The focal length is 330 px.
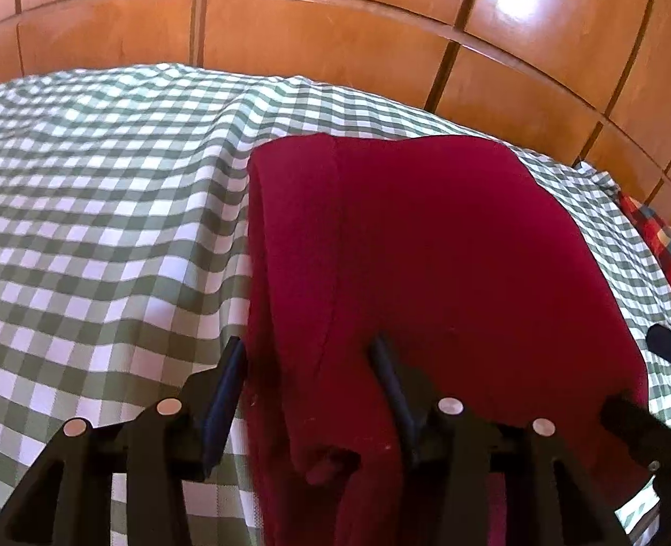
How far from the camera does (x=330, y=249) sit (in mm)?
151

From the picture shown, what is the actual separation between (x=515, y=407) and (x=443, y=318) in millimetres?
52

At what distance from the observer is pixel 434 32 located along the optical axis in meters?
0.395

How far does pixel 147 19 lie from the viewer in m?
0.330

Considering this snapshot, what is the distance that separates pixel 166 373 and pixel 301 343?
69 mm

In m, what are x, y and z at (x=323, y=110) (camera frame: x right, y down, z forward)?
(-0.011, -0.185, 0.343)

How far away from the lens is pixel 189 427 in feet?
0.231

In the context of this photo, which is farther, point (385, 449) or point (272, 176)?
point (272, 176)

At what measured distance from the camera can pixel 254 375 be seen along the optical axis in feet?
0.403

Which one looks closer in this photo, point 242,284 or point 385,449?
point 385,449

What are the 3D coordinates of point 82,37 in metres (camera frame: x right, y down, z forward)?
(-0.408, -0.395, 0.314)

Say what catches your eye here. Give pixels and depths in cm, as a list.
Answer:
- dark red cloth (439,270): 15.5 cm
- green-and-white checked bedcover (54,238): 16.3 cm

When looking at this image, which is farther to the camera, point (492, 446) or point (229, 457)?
point (229, 457)

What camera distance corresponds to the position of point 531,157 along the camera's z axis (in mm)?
456

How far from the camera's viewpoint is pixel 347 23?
387 mm

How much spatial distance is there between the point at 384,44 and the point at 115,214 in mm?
448

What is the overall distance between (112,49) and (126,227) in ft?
1.423

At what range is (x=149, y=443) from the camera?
0.196 ft
